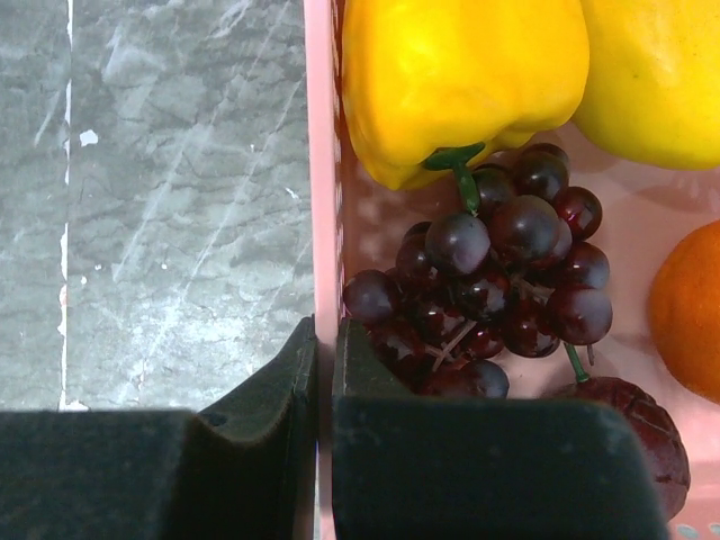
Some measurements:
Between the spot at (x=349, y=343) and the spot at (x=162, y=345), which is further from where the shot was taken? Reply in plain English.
From the camera's viewpoint, the farther of the spot at (x=162, y=345) and the spot at (x=349, y=343) is the spot at (x=162, y=345).
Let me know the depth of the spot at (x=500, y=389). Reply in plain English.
The distance between the lens and the spot at (x=500, y=389) is 0.175 meters.
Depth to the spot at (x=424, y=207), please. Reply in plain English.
The z-distance from the camera to the spot at (x=424, y=207) is 0.188 meters.
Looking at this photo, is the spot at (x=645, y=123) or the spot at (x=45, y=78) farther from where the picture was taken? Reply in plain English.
Of the spot at (x=645, y=123) and the spot at (x=45, y=78), the camera is farther from the spot at (x=45, y=78).
